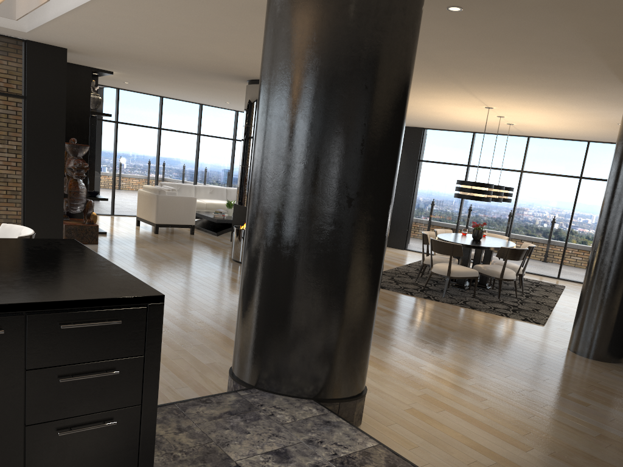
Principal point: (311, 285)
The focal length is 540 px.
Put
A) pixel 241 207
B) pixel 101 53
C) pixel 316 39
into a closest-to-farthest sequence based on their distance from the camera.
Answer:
pixel 316 39 → pixel 101 53 → pixel 241 207

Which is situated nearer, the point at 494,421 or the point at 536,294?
the point at 494,421

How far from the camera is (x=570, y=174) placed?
1055cm

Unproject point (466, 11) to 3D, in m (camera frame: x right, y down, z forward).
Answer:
(1.04, -1.84, 3.61)

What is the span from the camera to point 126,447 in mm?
2062

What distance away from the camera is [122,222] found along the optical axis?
11.1m

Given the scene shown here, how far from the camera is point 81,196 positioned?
325 inches

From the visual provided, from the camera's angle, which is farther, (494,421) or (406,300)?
(406,300)

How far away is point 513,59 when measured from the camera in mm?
4754

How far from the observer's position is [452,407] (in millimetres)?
3982

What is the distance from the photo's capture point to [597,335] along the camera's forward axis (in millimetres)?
5568

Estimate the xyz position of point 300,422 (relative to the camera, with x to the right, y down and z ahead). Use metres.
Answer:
(-0.06, 0.76, 2.97)

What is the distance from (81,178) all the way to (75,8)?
374cm

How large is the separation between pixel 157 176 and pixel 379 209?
1037 centimetres

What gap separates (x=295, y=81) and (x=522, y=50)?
2463 mm

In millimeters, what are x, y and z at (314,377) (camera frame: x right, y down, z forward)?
(20, 564, 3256)

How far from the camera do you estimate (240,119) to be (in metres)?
13.5

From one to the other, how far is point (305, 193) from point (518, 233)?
364 inches

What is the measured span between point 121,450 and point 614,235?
5.16m

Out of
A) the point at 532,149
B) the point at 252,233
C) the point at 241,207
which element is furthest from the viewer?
the point at 532,149

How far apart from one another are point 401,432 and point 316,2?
259 centimetres

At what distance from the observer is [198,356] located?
171 inches
